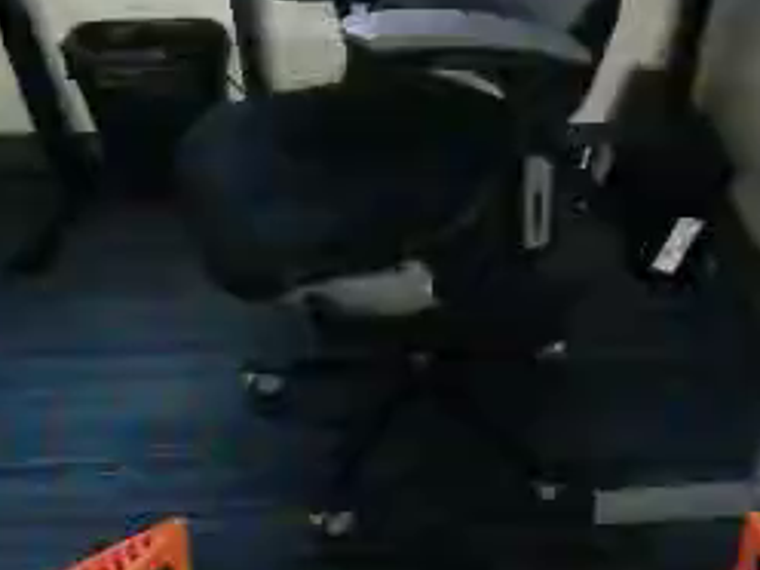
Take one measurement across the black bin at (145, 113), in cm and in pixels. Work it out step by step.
True size ≈ 43.9 cm
Endpoints: (145, 19), (145, 194)
Size in pixels = 194 - 19 = 175 px
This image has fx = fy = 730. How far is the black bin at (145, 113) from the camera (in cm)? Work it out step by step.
Distance from the camera = focal length · true size / size in pixels = 730 · 43.9 / 175 = 183.1 cm
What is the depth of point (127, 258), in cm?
177.0
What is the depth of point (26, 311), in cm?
161.4
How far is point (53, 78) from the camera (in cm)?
186.3
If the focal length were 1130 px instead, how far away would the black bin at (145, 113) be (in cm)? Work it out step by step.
Distance from the camera = focal length · true size / size in pixels = 1130 · 43.9 / 175 = 283.5 cm
